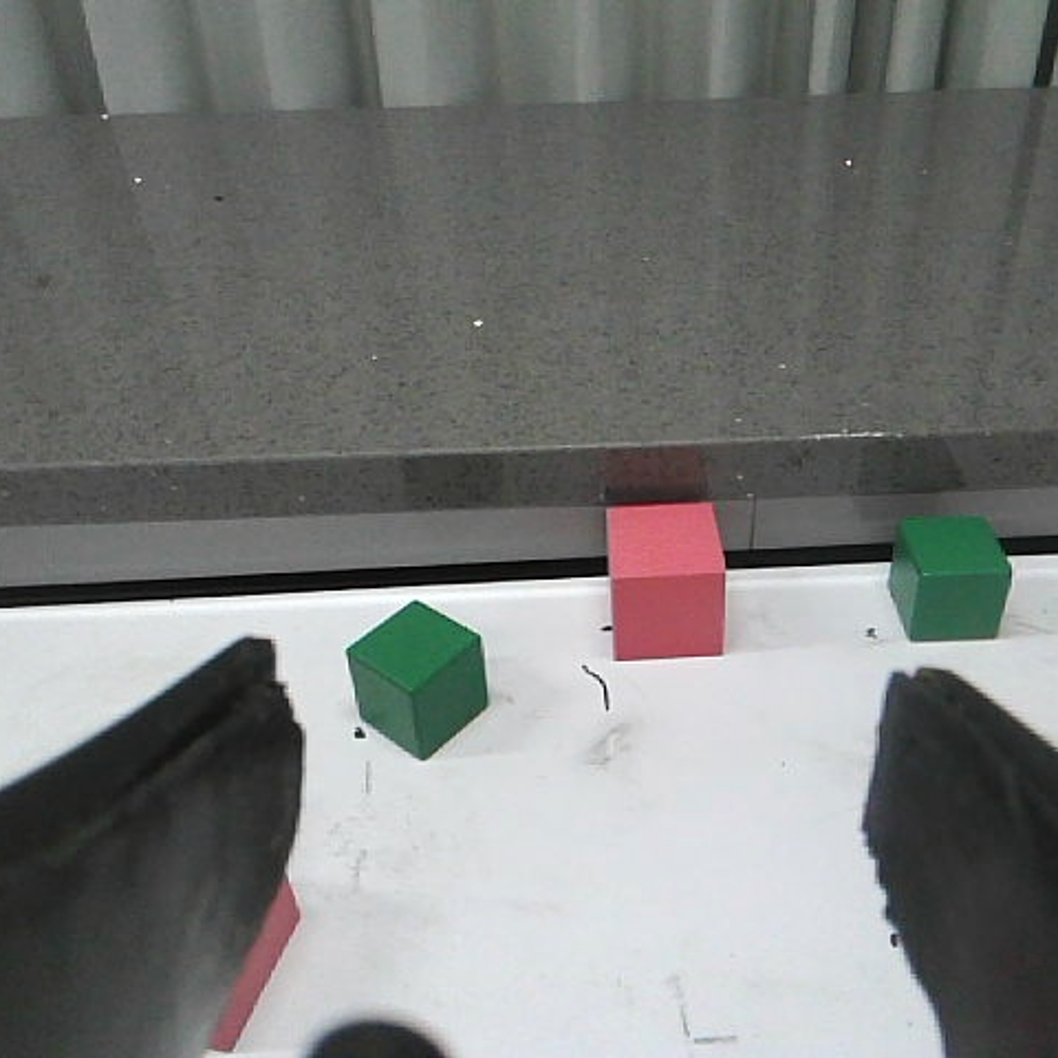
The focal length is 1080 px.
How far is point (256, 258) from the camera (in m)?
0.79
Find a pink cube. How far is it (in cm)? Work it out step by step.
Position in the image: (662, 545)
Opposite edges: (663, 506), (671, 656)
Apparent size = √((671 − 663)² + (656 − 506)²) = 150 px
Physical size ≈ 8.1 cm
Depth = focal length × physical size ÷ apparent size = 1080 × 8.1 ÷ 150 = 58.3 cm
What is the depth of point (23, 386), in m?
0.65
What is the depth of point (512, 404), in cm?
62.2
